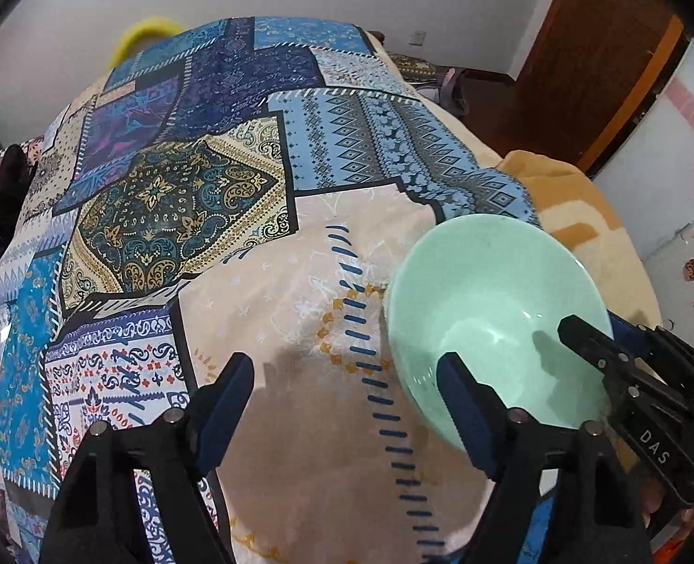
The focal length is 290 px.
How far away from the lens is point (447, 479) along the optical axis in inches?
4.83

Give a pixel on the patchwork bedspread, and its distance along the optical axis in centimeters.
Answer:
(195, 203), 20.3 centimeters

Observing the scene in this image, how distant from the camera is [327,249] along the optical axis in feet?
0.530

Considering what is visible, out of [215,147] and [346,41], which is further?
[346,41]

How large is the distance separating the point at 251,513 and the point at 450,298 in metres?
0.166

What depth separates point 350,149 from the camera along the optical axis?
0.254 meters

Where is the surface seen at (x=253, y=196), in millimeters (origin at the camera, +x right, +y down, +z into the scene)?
(-77, -70, 222)

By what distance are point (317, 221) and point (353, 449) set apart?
0.163m

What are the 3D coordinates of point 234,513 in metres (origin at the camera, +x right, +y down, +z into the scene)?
(-0.060, 0.124, 0.109)

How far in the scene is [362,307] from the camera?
0.520 feet

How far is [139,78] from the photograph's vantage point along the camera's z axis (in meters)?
0.301

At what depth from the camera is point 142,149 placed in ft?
0.753

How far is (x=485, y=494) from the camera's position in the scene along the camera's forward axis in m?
0.114

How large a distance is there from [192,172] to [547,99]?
6.553 ft

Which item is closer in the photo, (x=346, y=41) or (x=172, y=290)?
(x=172, y=290)

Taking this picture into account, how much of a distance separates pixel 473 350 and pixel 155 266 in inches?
9.01

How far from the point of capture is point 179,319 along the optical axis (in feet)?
0.475
